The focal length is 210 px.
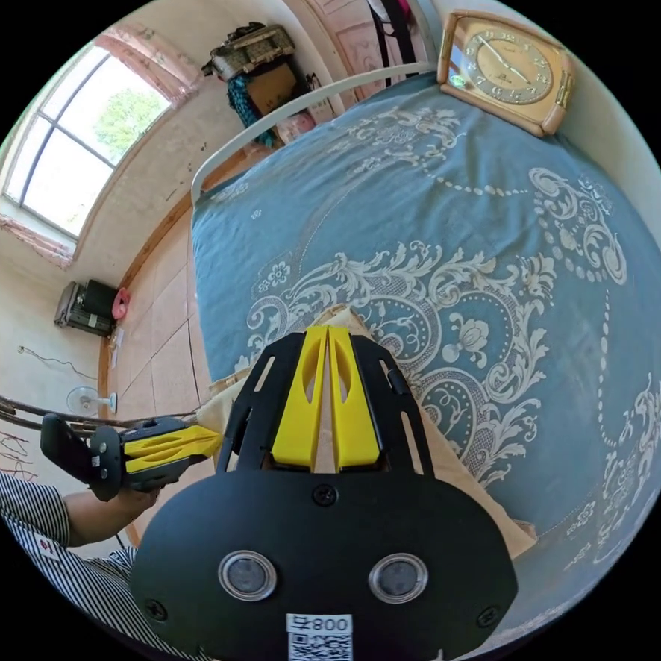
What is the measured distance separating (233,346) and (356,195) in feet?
0.922

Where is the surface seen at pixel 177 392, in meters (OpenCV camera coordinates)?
(-1.014, 0.408, 1.133)

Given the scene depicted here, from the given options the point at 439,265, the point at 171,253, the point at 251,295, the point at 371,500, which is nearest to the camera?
the point at 371,500

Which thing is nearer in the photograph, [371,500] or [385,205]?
[371,500]

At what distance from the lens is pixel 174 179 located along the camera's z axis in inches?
59.78

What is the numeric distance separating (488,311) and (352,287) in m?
0.149

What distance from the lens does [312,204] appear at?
298 millimetres

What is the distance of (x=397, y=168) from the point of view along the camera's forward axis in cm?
26.4

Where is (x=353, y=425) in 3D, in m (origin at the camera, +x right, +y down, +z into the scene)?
(0.008, 0.033, 0.069)

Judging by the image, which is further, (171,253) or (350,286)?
(171,253)

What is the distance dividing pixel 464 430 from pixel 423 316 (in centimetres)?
11.7

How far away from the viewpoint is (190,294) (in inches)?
53.32

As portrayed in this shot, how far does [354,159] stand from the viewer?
30.2 centimetres

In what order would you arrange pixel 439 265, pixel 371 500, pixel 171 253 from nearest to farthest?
pixel 371 500 → pixel 439 265 → pixel 171 253

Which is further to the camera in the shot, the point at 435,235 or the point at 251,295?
the point at 251,295

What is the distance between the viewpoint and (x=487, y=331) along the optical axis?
6.87 inches

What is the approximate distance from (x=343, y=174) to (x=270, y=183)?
16.2 cm

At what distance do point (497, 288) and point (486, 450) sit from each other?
6.36 inches

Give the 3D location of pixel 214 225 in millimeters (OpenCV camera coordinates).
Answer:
(-252, -232, 387)

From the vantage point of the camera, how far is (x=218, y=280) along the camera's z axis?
0.327 m

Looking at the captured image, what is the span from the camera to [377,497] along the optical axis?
0.043m

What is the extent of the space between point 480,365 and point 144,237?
319.2cm

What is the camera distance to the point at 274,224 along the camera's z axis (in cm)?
31.4
